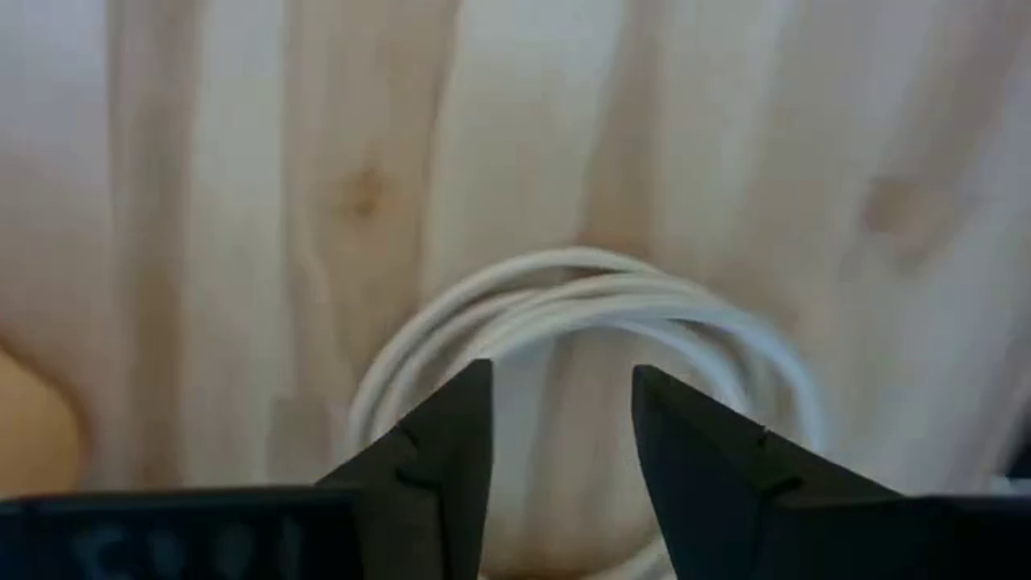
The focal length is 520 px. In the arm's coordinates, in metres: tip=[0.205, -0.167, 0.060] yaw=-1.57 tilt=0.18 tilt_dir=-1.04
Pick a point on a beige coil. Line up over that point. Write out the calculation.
Beige coil: at (596, 345)
Where the gripper would land: (529, 319)
Offset right in the image ≈ 0.024 m
Offset up in the image ≈ -0.013 m
Image right, in the arm's axes = (cos(yaw), sin(yaw)) = (cos(-1.57), sin(-1.57)) = (0.001, -1.000)
Image up, in the arm's axes = (-sin(yaw), cos(yaw)) = (1.000, 0.001)
Move = offset right · image right + offset up · image up = 0.024 · (0.001, -1.000) + (-0.013) · (1.000, 0.001) = (-0.013, -0.024) m
Goal = tip + move = (0.205, -0.167) + (-0.013, -0.024) = (0.192, -0.191) m
Distance to move = √((-0.013)² + (-0.024)²) = 0.027 m
Lined up before the move (within 0.02 m)? 0.027 ≥ 0.02, so no
